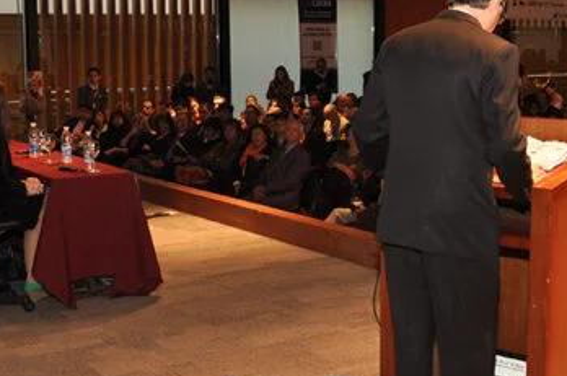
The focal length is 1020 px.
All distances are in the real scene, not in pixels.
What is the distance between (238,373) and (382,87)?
179cm

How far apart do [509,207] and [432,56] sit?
63 cm

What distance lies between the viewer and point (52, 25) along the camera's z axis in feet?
44.6

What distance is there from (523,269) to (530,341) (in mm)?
518

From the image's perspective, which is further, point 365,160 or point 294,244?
point 294,244

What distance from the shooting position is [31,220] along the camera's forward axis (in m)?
5.39

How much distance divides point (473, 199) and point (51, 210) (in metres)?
3.12

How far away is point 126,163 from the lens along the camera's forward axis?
10.5 metres

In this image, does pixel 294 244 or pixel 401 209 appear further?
pixel 294 244

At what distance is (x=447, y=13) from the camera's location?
283cm

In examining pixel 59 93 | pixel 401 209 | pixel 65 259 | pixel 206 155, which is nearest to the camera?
pixel 401 209

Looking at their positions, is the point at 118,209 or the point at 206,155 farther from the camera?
the point at 206,155

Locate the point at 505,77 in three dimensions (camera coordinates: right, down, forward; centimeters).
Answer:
(60, -30, 271)

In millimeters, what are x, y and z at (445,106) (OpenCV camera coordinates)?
(443, -222, 2760)

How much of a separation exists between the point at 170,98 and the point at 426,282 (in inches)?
443

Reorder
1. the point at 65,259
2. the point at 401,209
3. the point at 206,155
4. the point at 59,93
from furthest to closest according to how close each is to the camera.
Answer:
the point at 59,93 → the point at 206,155 → the point at 65,259 → the point at 401,209

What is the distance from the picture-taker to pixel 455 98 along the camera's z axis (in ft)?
9.00

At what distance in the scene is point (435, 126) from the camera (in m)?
2.78

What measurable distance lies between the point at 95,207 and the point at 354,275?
5.12 feet

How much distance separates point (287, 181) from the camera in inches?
318

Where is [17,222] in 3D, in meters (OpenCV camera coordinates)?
(-1.36, 0.17, 5.34)

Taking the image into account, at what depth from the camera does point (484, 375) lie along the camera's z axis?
9.50 feet

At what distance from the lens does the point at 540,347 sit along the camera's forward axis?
2.96m
